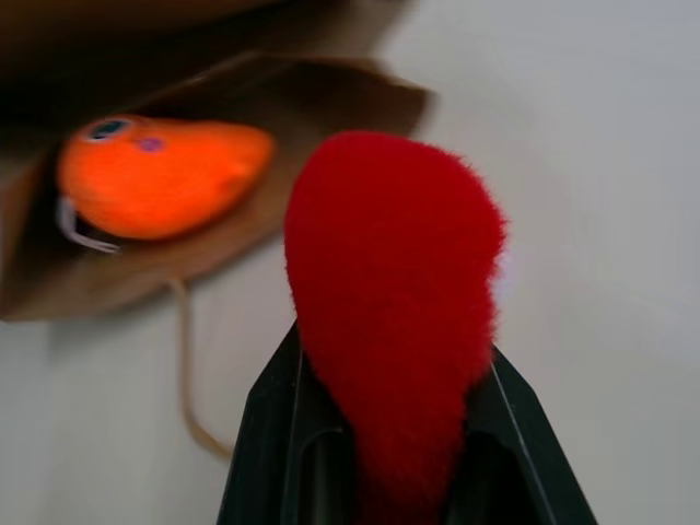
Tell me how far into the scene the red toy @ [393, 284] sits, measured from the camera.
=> Approx. 6.0 cm
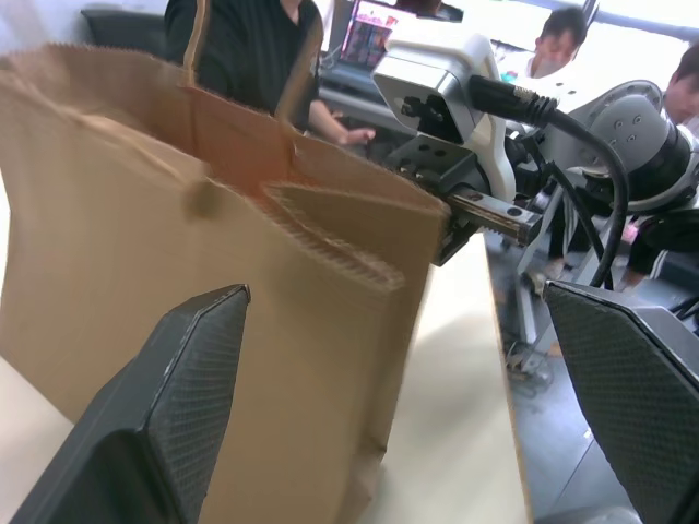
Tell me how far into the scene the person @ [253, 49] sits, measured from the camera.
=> Approx. 95.8 cm
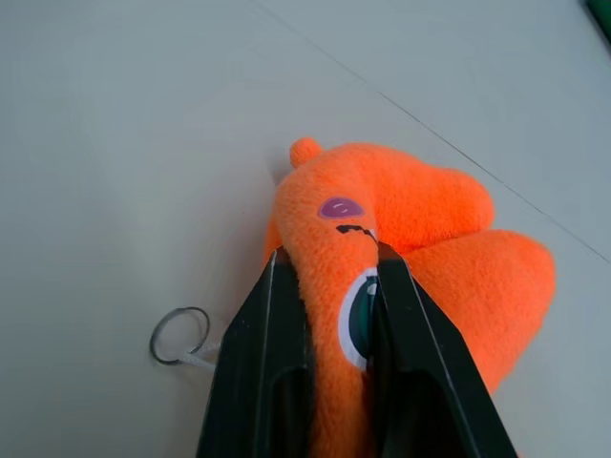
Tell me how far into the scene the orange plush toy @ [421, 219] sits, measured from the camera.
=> Approx. 11.5 cm
